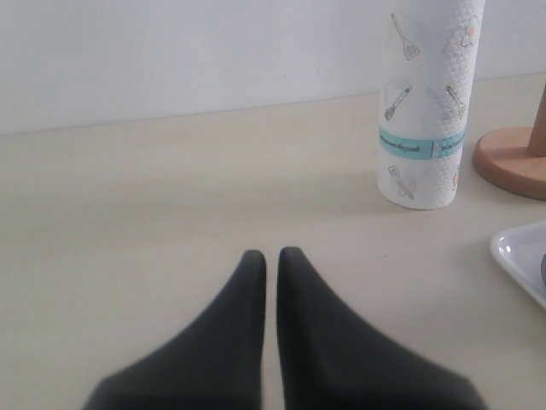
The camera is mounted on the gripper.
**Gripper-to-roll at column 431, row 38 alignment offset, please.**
right by 124 mm; up by 64 mm

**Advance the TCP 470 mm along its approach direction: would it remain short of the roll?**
no

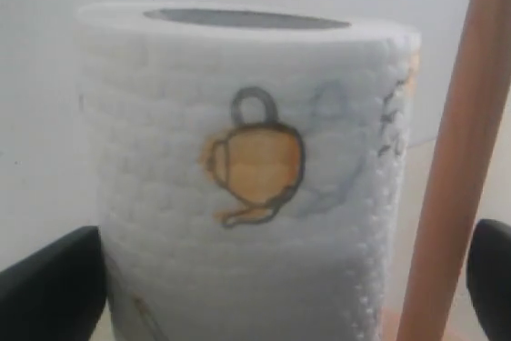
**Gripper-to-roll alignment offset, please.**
left by 9 mm; up by 49 mm

